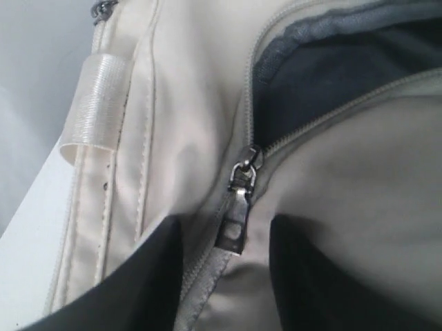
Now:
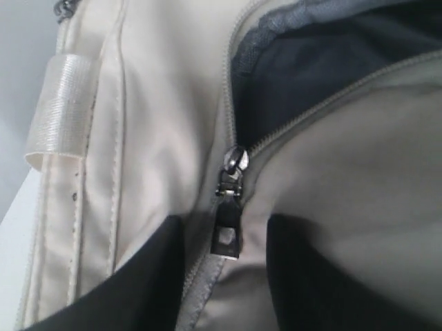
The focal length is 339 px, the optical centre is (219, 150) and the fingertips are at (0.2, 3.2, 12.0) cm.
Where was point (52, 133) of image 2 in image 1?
[87, 126]
